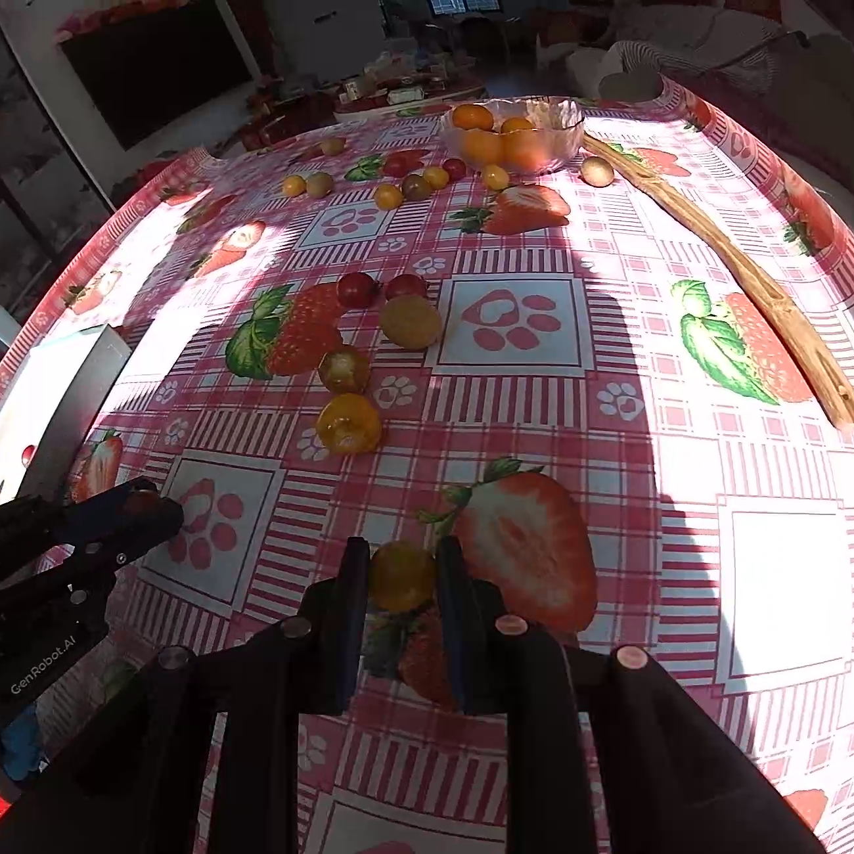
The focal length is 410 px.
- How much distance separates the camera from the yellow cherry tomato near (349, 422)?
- Estimated at 0.151 m.
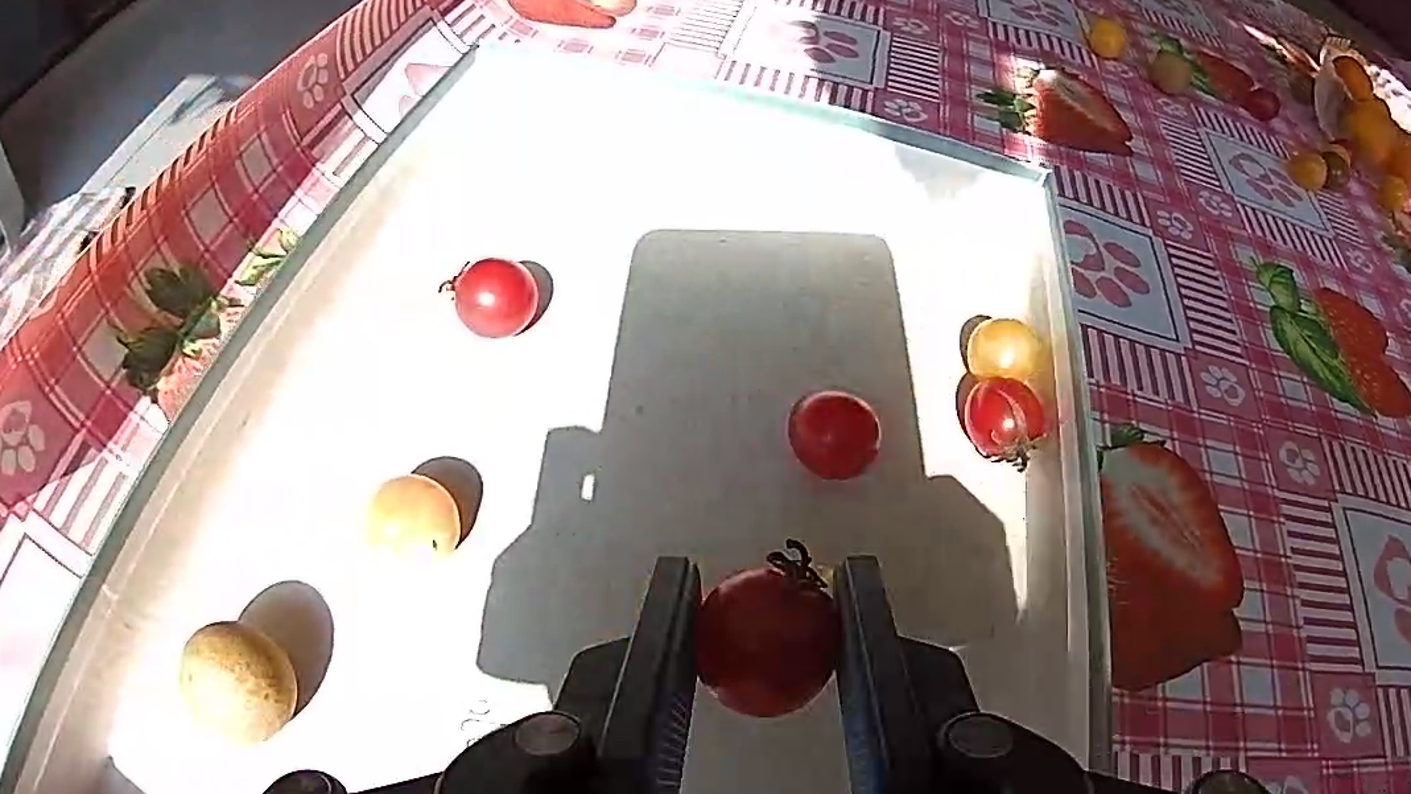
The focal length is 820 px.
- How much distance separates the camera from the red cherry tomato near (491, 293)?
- Estimated at 0.206 m.
